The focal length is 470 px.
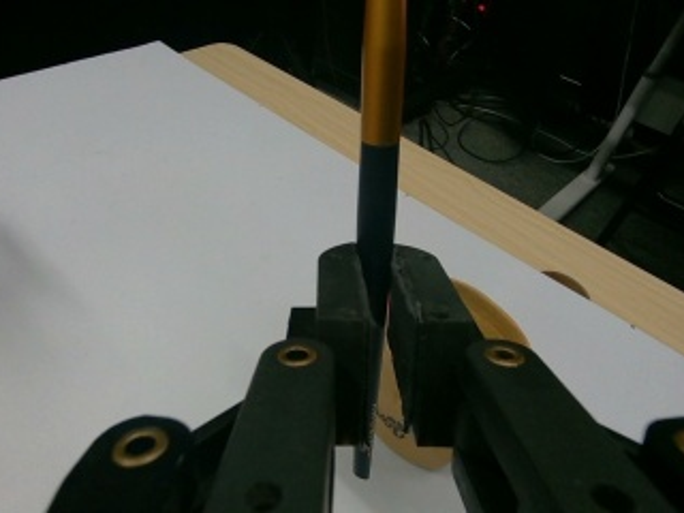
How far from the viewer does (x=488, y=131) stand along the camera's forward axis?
177.5 centimetres

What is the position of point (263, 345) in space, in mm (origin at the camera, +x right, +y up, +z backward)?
(-49, -56, -293)

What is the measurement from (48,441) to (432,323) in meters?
0.252

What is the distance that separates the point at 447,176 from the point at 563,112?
1.620 metres

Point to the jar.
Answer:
(482, 313)

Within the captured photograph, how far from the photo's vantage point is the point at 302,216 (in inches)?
14.91

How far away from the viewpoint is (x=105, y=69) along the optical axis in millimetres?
515

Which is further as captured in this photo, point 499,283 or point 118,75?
point 118,75

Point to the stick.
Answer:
(381,105)

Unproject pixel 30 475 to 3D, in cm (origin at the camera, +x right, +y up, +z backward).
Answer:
(-15.5, -11.0, -22.7)

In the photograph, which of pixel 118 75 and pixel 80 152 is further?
pixel 118 75

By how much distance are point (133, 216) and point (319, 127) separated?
0.234 m

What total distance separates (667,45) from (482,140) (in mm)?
621

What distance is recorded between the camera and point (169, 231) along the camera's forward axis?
352 millimetres

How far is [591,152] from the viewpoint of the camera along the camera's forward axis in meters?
1.707

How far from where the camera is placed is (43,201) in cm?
36.0

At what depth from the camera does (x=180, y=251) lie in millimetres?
340

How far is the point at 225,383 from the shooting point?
10.71 inches

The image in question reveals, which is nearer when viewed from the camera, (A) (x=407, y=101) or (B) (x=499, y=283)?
(B) (x=499, y=283)
